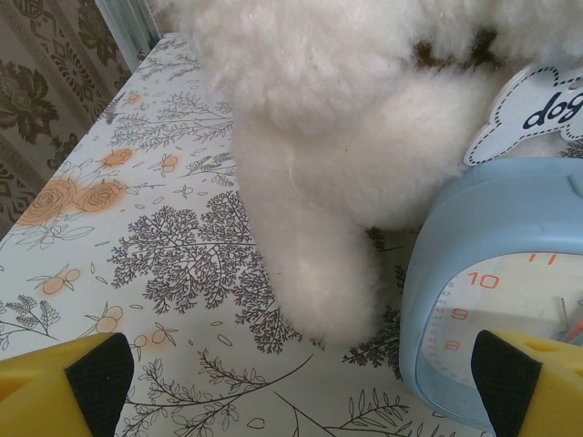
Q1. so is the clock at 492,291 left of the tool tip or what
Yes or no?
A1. no

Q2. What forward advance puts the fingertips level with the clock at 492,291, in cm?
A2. about 0.5 centimeters

